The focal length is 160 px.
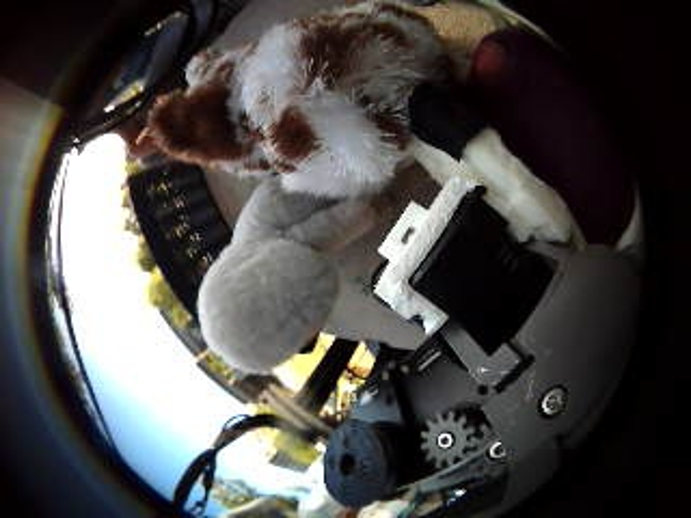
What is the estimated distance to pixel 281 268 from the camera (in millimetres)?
70

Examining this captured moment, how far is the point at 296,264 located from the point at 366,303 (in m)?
0.136

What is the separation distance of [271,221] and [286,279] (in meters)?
0.048

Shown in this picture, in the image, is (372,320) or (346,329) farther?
(346,329)

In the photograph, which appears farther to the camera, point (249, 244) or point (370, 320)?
point (370, 320)

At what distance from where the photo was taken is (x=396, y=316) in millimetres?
178

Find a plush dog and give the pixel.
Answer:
[312, 119]

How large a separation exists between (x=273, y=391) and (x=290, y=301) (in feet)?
1.604

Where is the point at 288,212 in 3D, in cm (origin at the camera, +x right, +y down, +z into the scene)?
(-3.6, -2.7, 10.0)

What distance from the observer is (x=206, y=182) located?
0.224 m

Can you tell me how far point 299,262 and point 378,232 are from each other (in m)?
0.076

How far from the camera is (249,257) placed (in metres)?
0.072

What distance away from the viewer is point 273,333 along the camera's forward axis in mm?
64

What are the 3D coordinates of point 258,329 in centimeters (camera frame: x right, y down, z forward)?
(-3.7, 3.2, 6.1)

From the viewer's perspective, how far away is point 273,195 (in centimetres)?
10.2

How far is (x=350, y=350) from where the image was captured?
1.196ft

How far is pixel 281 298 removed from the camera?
0.220ft

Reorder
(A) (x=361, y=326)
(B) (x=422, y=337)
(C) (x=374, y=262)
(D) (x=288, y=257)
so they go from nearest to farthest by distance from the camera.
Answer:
(D) (x=288, y=257), (C) (x=374, y=262), (B) (x=422, y=337), (A) (x=361, y=326)
